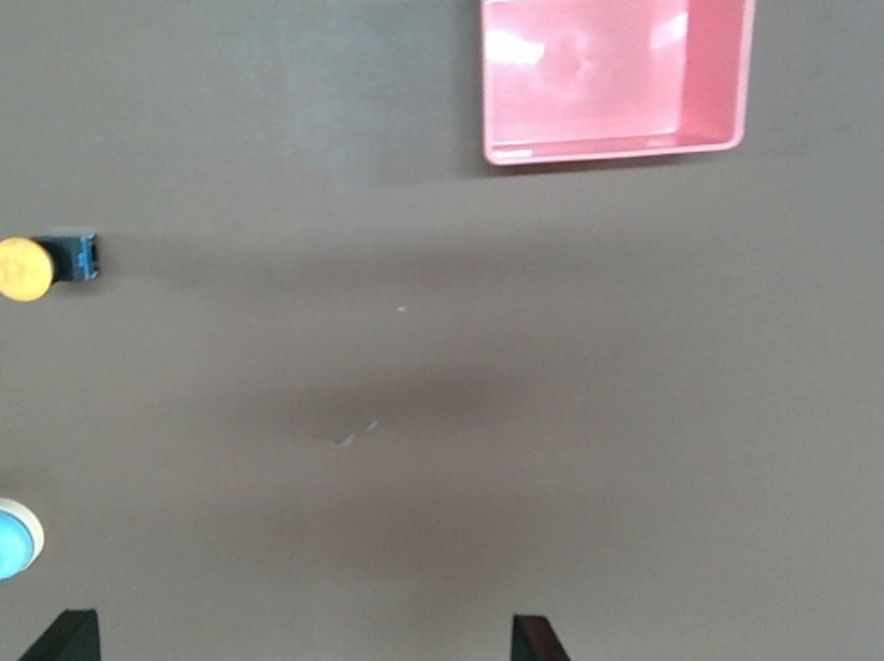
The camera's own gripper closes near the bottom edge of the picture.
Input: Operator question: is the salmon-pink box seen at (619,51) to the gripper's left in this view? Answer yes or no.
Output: no
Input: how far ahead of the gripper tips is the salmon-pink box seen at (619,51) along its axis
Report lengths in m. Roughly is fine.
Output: 0.31
